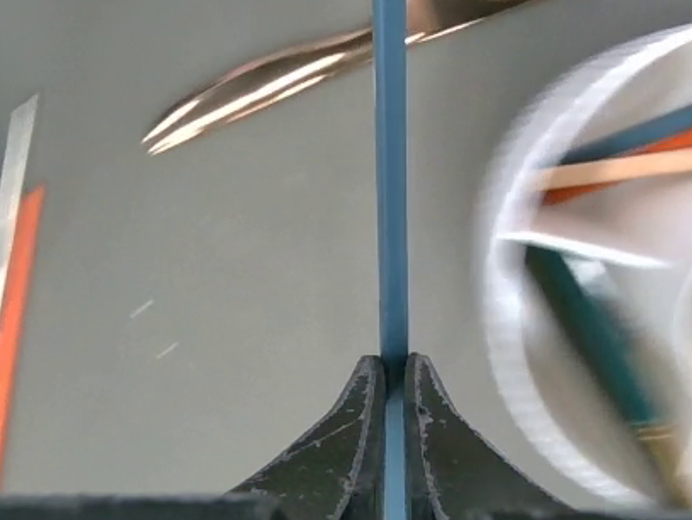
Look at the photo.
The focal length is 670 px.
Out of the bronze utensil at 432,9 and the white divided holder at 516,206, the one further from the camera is the bronze utensil.
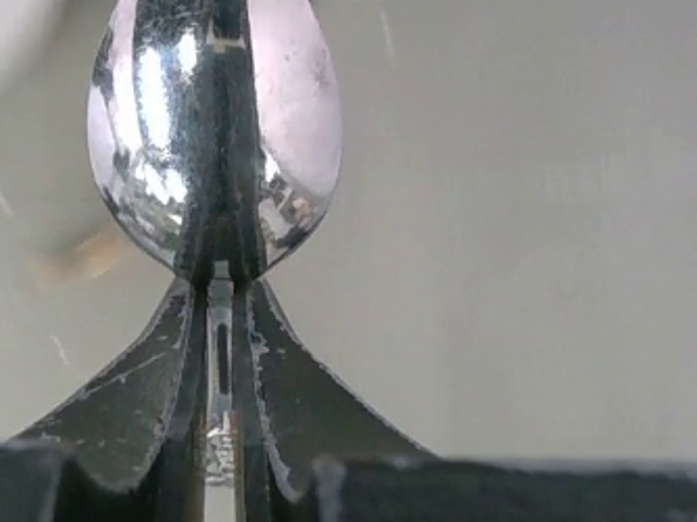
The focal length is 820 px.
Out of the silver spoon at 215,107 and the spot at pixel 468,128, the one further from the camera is the spot at pixel 468,128.
